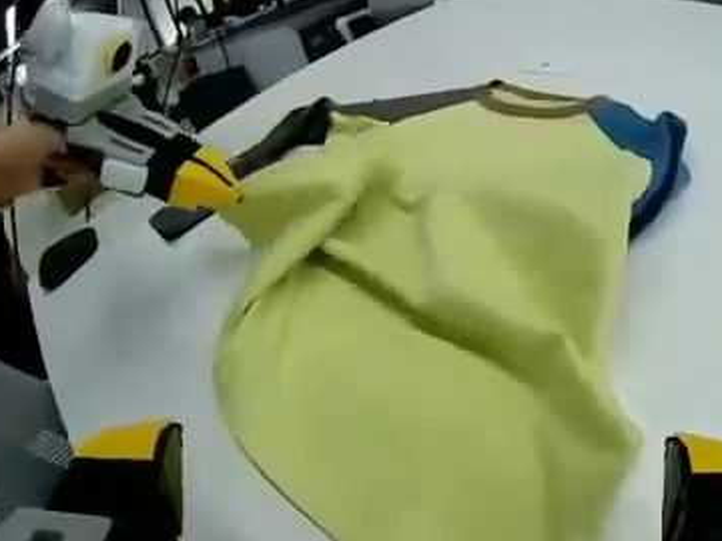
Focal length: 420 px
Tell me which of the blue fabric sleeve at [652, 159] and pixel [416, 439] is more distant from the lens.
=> blue fabric sleeve at [652, 159]
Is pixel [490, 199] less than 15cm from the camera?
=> No.
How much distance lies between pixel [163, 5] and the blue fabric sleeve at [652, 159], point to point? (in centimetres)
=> 672
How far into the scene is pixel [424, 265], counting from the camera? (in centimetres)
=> 23
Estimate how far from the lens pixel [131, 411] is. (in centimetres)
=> 24
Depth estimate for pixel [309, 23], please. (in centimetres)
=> 191
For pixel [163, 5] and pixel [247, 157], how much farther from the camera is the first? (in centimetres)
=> 435
